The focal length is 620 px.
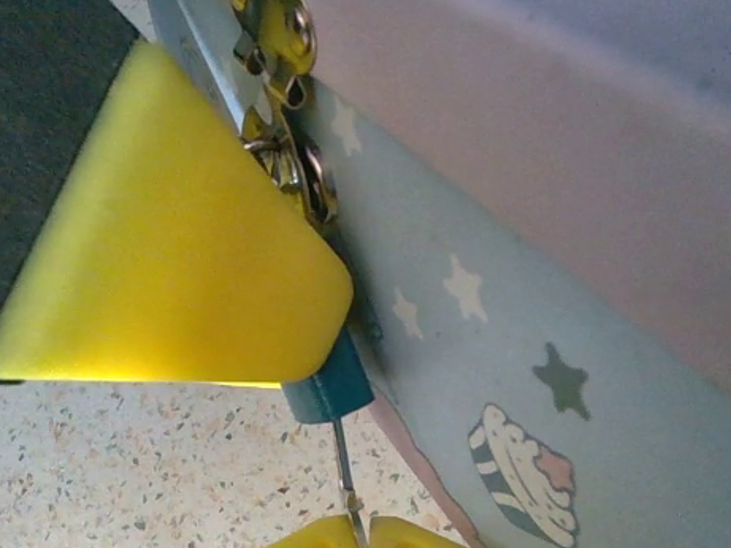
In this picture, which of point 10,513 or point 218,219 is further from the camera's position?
point 10,513

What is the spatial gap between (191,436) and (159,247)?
144 mm

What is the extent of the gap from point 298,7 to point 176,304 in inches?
1.33

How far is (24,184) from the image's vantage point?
5.5 centimetres

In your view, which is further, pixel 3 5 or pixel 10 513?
pixel 10 513

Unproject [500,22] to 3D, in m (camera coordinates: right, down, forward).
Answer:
(0.010, -0.018, 0.046)

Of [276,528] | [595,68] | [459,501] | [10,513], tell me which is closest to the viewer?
[595,68]

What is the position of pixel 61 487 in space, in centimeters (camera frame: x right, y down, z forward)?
(-10.1, 7.1, 19.8)

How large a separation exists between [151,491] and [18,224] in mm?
152

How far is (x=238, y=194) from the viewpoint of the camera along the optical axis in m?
0.066

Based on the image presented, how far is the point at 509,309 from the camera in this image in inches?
2.27

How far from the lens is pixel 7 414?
8.83 inches

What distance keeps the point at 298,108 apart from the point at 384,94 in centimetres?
2.0

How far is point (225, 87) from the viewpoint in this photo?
10.4 centimetres

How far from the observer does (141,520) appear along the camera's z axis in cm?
18.1

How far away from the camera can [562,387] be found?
0.180 feet

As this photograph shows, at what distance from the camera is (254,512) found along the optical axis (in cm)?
16.9

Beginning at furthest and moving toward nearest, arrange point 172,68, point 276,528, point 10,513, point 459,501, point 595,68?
point 10,513
point 276,528
point 459,501
point 172,68
point 595,68

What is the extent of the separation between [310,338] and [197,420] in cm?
13.0

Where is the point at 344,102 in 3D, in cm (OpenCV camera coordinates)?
(-0.2, -1.9, 6.9)

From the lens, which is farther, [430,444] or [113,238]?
[430,444]

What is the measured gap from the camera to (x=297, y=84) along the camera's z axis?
7.6 cm
